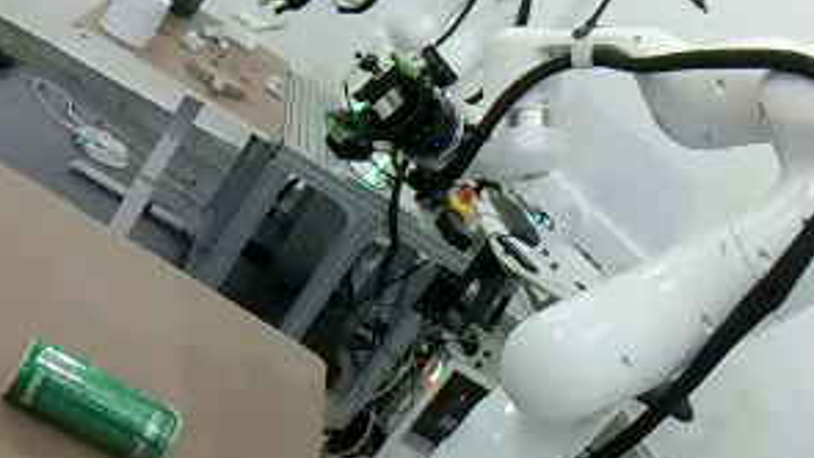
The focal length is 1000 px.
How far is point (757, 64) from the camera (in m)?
0.774
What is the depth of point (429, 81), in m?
0.991
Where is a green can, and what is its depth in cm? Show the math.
Location: (92, 404)
Endpoints: (20, 369), (170, 444)
Span in the image = √((170 - 20)² + (444 - 369)²) = 168 px
Real span ≈ 12.8 cm
Distance from the camera = focal length · real span / span in the image = 1000 · 12.8 / 168 = 76.2 cm
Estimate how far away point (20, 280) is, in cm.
89.2
